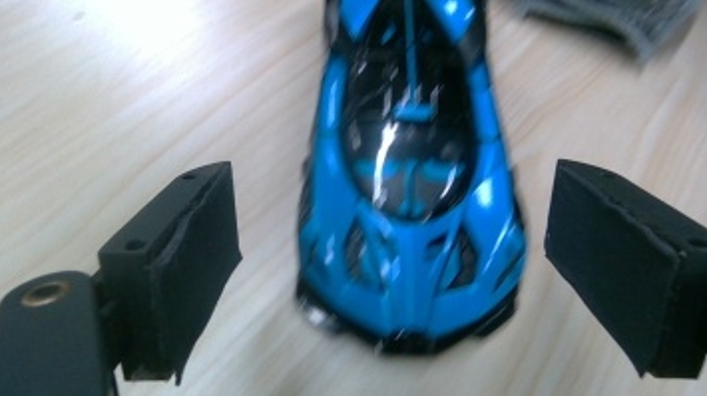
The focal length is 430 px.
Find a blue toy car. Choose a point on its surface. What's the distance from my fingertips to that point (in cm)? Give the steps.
Where the fingertips would meet: pixel (387, 188), depth ~ 11.4 cm
Blue toy car: pixel (413, 243), depth ~ 12.2 cm
Forward = object depth - fingertip depth = 12.2 - 11.4 = 0.8 cm
Right of the fingertips ~ 0.8 cm
Down from the fingertips ~ 1.6 cm
Distance = sqrt(forward**2 + right**2 + down**2) = sqrt(0.8**2 + 0.8**2 + 1.6**2) = 2.0 cm
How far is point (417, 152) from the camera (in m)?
0.134
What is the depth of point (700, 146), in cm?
17.2
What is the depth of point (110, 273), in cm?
6.4
